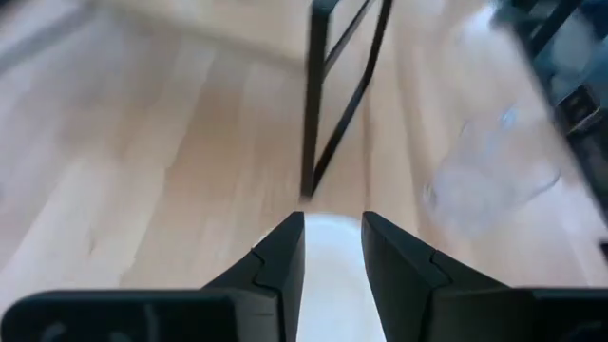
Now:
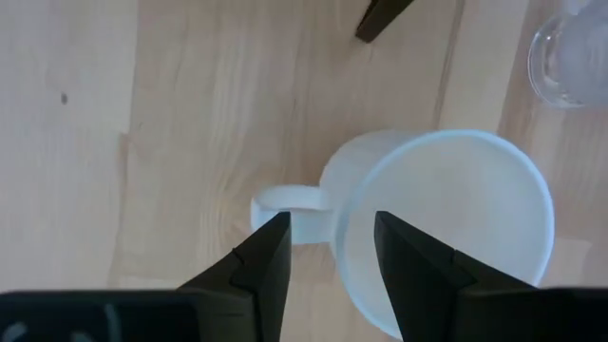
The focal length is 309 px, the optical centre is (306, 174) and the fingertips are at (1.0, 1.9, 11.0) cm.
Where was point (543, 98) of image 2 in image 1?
[437, 223]
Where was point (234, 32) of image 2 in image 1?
[220, 201]
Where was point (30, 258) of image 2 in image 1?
out of view
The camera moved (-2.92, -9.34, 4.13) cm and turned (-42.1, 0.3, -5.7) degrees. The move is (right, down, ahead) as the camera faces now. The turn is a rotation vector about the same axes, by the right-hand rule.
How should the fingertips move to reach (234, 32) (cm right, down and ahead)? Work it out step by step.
Match in image 1: (220, 201)
Lens distortion: small
With the camera's turn undone = (220, 201) rotated by (42.1, -0.3, 5.7) degrees = (206, -72)
Shift in y = -72 - 32 = -104 px
Pixels from centre = -72 - 174 = -246 px
Depth = (focal length * move down - pixels from centre * move ahead) / shift = (309 * (-9.34) - (-246) * 4.13) / (-104) = (-2886.06 - (-1015.98)) / (-104) = -1870.08 / (-104) = 18.0 cm
Right of the camera = (x - centre x) * depth / focal length = (234 - 306) * 18.0 / 309 = -4.2 cm
Down from the camera = (y - centre y) * depth / focal length = (32 - 174) * 18.0 / 309 = -8.3 cm
From the fingertips = (right, down, depth) - fingertips = (-4.2, -8.3, 18.0) - (1.0, 1.9, 11.0) = (-5.2, -10.2, 7.0) cm
Between the fingers? no
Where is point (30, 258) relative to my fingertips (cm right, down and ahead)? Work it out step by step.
Match in image 1: out of view, so can't triangulate
Estimated depth ≈ 19.1 cm
Right of the camera ≈ -17.3 cm
Down from the camera ≈ 5.3 cm
From the fingertips = (right, down, depth) - fingertips = (-17.3, 5.3, 19.1) - (1.0, 1.9, 11.0) = (-18.3, 3.4, 8.1) cm
Between the fingers? no
